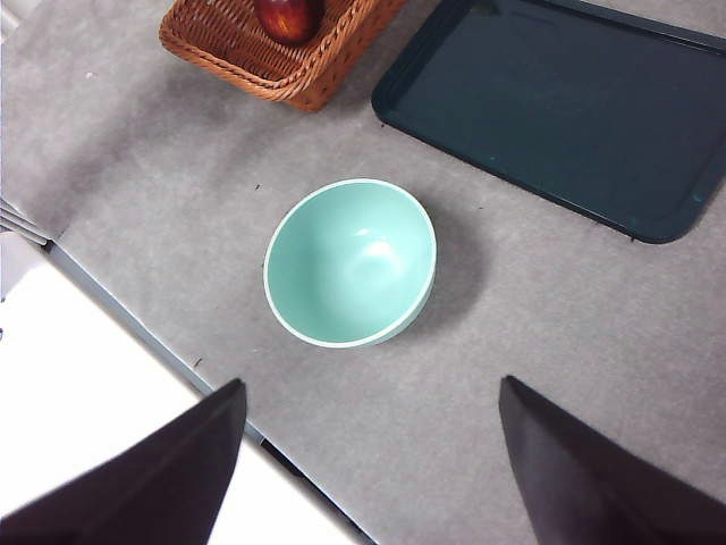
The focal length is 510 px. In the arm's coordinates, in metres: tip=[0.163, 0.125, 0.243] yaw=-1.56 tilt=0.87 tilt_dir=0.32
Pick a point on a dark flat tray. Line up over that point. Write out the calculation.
Dark flat tray: at (566, 103)
Going straight down, the gripper lands at: (491, 471)
Gap right in the image ≈ 0.080 m
Gap up in the image ≈ 0.257 m
Image right, in the arm's axes = (cos(yaw), sin(yaw)) = (cos(-1.56), sin(-1.56)) = (0.011, -1.000)
Image up, in the arm's axes = (-sin(yaw), cos(yaw)) = (1.000, 0.011)
Move = gap right · image right + gap up · image up = 0.080 · (0.011, -1.000) + 0.257 · (1.000, 0.011) = (0.258, -0.077) m
Target = tip + move = (0.163, 0.125) + (0.258, -0.077) = (0.421, 0.048) m
Length of the move = √(0.258² + (-0.077)²) = 0.269 m
Lined up before moving (within 0.02 m)? 0.269 ≥ 0.02, so no
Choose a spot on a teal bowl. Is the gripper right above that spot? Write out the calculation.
Teal bowl: at (351, 261)
Going straight down, the gripper lands at: (491, 471)
Gap right in the image ≈ -0.089 m
Gap up in the image ≈ 0.147 m
Image right, in the arm's axes = (cos(yaw), sin(yaw)) = (cos(-1.56), sin(-1.56)) = (0.011, -1.000)
Image up, in the arm's axes = (-sin(yaw), cos(yaw)) = (1.000, 0.011)
Move = gap right · image right + gap up · image up = -0.089 · (0.011, -1.000) + 0.147 · (1.000, 0.011) = (0.146, 0.091) m
Target = tip + move = (0.163, 0.125) + (0.146, 0.091) = (0.309, 0.216) m
Length of the move = √(0.146² + 0.091²) = 0.172 m
Lined up (within 0.02 m)? 0.172 ≥ 0.02, so no
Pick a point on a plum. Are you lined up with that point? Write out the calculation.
Plum: at (287, 18)
Going straight down, the gripper lands at: (491, 471)
Gap right in the image ≈ -0.141 m
Gap up in the image ≈ 0.380 m
Image right, in the arm's axes = (cos(yaw), sin(yaw)) = (cos(-1.56), sin(-1.56)) = (0.011, -1.000)
Image up, in the arm's axes = (-sin(yaw), cos(yaw)) = (1.000, 0.011)
Move = gap right · image right + gap up · image up = -0.141 · (0.011, -1.000) + 0.380 · (1.000, 0.011) = (0.378, 0.145) m
Target = tip + move = (0.163, 0.125) + (0.378, 0.145) = (0.541, 0.270) m
Length of the move = √(0.378² + 0.145²) = 0.405 m
Lined up (within 0.02 m)? 0.405 ≥ 0.02, so no
